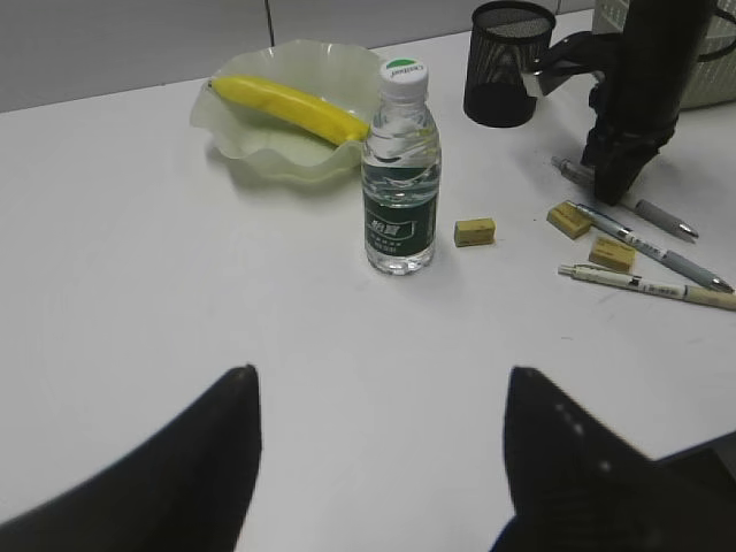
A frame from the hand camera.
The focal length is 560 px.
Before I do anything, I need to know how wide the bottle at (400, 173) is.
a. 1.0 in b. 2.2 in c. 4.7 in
b
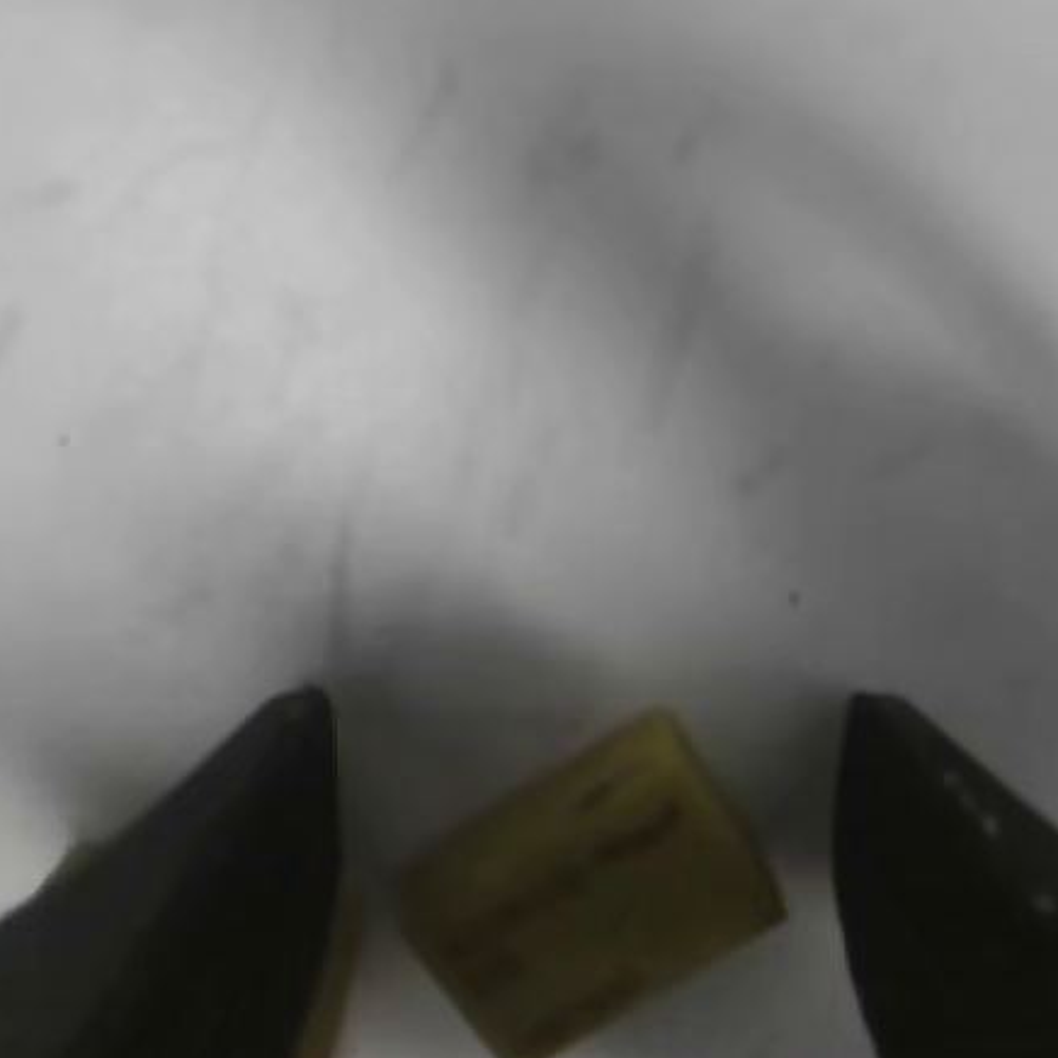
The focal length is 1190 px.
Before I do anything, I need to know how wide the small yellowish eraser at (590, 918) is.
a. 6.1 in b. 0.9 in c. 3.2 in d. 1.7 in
b
